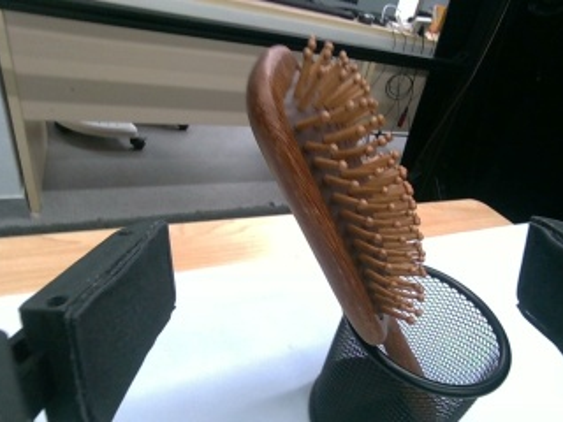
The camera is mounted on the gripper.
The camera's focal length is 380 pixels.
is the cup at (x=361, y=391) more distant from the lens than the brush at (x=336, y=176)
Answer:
yes
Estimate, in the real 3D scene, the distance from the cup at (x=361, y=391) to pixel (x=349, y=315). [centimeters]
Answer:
6.0
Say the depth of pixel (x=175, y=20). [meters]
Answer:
0.861
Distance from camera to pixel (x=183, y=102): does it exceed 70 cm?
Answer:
yes
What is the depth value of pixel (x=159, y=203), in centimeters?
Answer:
147.8
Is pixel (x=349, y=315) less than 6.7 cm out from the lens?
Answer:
no
